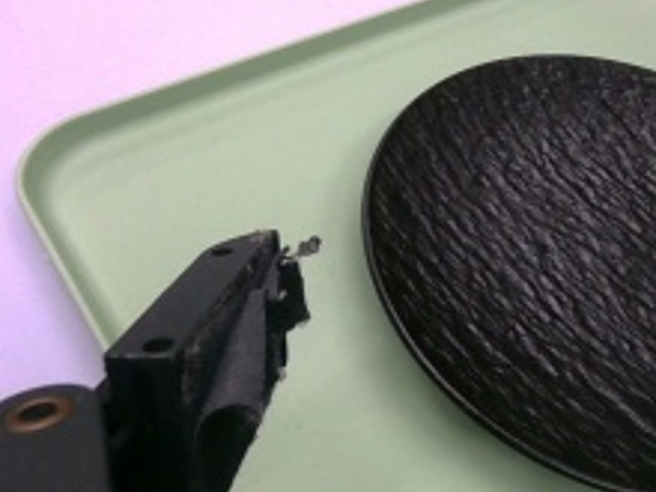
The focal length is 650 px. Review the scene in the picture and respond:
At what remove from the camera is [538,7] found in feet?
1.167

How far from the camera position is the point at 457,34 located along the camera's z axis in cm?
33.5

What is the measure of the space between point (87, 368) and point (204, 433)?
16.0 centimetres

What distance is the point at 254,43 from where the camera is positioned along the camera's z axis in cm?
32.6

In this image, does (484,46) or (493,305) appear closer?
(493,305)

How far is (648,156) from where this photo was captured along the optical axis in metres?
0.271

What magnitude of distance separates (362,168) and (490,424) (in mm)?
124

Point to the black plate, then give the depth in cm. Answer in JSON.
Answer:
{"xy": [597, 257], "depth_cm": 23.9}

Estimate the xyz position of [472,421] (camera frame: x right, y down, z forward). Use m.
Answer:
(0.048, 0.058, 0.210)

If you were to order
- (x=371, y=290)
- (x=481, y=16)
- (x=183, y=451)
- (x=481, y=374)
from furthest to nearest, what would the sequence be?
1. (x=481, y=16)
2. (x=371, y=290)
3. (x=481, y=374)
4. (x=183, y=451)

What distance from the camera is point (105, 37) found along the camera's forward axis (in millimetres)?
321

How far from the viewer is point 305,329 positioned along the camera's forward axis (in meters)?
0.230

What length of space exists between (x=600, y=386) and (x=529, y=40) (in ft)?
0.688

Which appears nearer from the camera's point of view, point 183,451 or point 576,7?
point 183,451

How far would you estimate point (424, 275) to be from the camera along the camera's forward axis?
228mm

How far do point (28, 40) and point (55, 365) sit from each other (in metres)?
0.169

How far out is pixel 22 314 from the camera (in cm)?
23.2

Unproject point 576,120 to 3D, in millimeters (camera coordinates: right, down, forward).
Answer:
(114, -57, 280)
